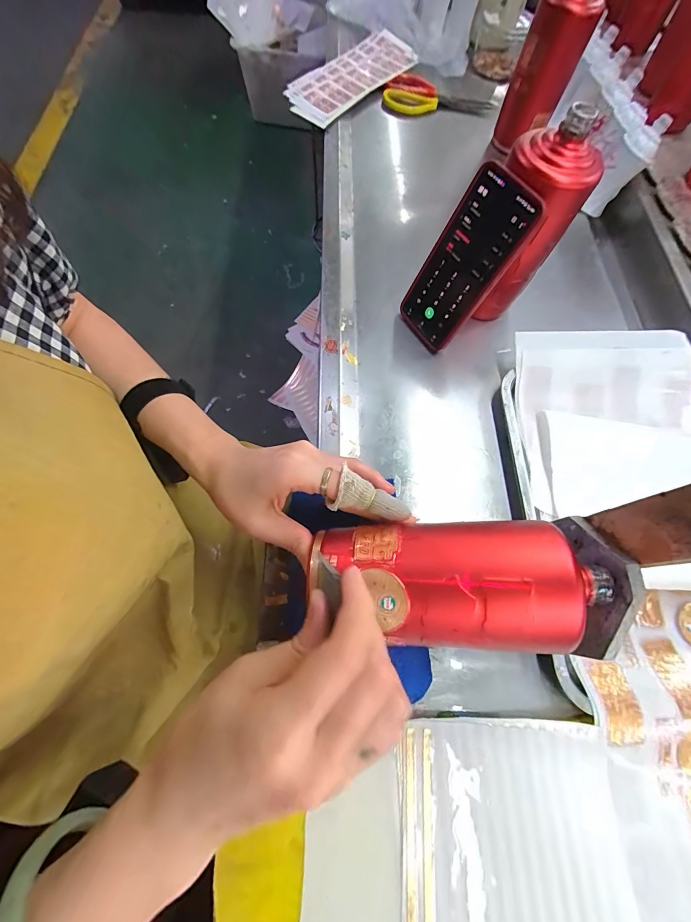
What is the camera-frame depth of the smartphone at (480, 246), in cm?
38.5
